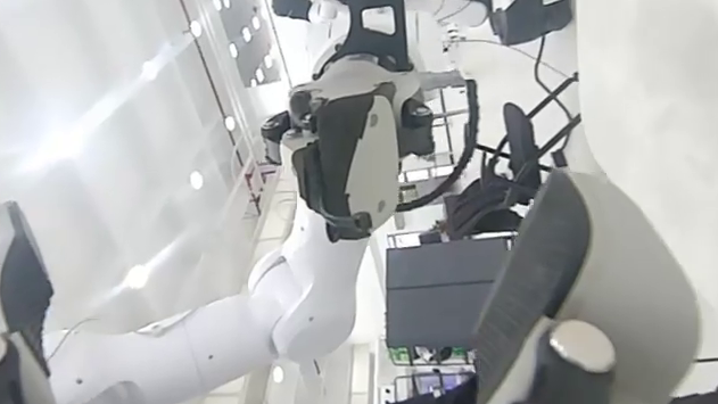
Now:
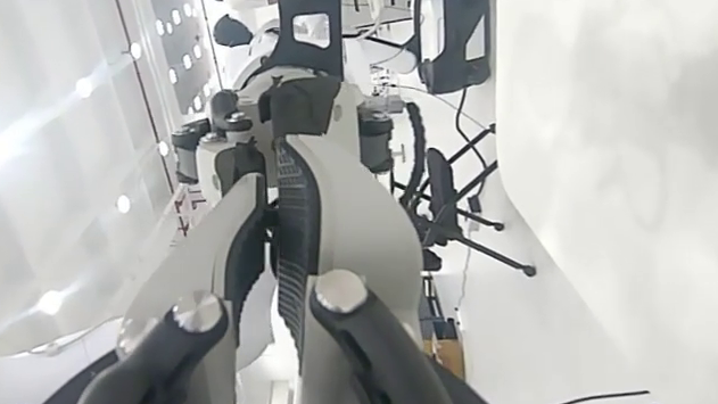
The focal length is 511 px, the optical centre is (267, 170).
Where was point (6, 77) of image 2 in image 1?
[78, 67]
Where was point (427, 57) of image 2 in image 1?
[499, 6]
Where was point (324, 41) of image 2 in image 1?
[390, 28]
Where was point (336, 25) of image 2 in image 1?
[400, 11]
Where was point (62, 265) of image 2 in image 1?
[144, 241]
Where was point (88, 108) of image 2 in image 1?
[155, 89]
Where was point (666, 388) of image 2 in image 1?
out of view
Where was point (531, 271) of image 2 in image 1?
hidden
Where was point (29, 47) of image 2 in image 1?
[96, 35]
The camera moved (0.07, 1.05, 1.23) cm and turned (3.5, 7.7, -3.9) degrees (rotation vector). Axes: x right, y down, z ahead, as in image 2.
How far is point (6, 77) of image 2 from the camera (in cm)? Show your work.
Same point in image 1: (78, 67)
Lens distortion: small
Without the rotation = (78, 67) rotated by (-3.5, -7.7, 3.9) degrees = (5, 78)
Disparity in x = 5 - 6 = -1 px, too small to triangulate
Depth by eye ~ 552.6 cm
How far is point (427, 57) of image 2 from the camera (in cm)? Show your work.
Same point in image 1: (499, 6)
Lens distortion: small
Without the rotation = (499, 6) rotated by (-3.5, -7.7, 3.9) degrees = (426, 60)
Disparity in y = 60 - 57 = 3 px, too small to triangulate
Depth by eye ~ 281.1 cm
